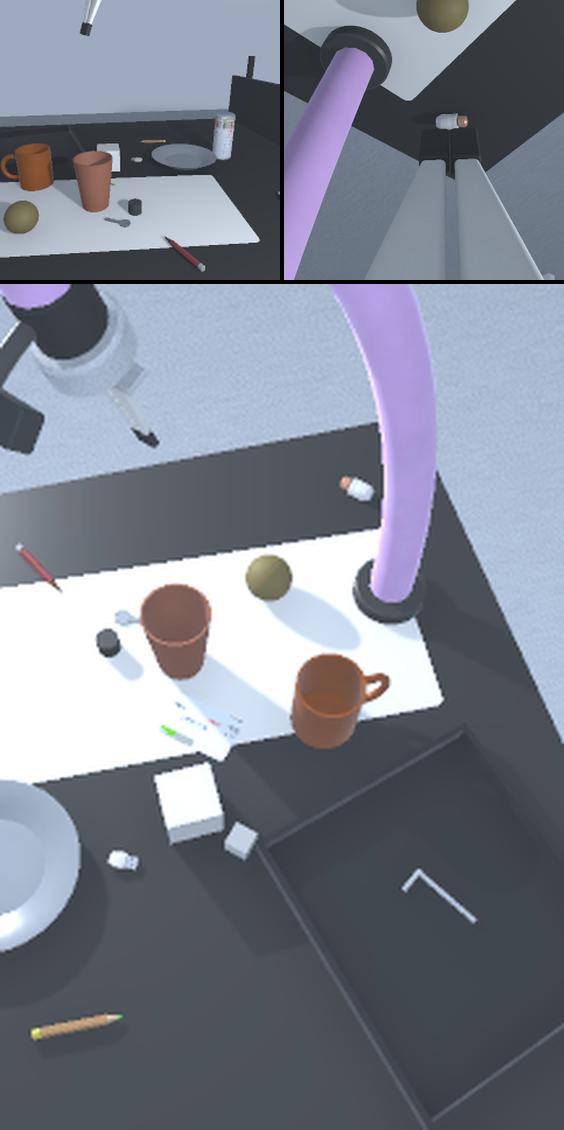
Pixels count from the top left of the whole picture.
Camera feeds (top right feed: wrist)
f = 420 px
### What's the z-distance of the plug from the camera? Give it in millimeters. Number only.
582

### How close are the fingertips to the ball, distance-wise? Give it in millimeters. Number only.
300

